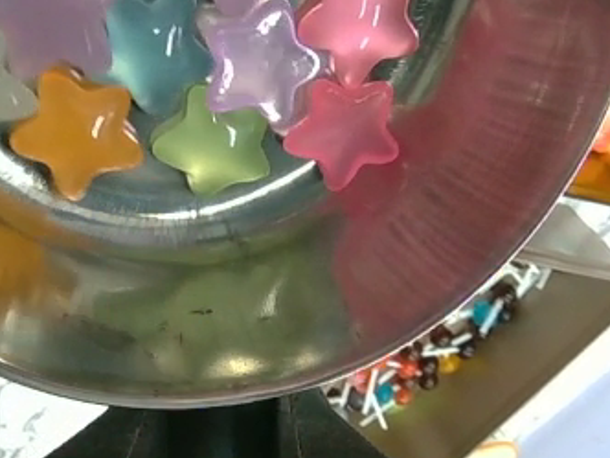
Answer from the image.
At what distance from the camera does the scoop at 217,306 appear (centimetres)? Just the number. 10.5
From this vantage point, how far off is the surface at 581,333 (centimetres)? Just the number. 41.9
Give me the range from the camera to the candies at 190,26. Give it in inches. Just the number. 4.0
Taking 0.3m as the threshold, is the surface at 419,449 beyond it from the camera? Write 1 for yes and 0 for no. 1
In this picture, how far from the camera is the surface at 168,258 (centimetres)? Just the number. 10.7
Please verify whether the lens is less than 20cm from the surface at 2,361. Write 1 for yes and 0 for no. 1
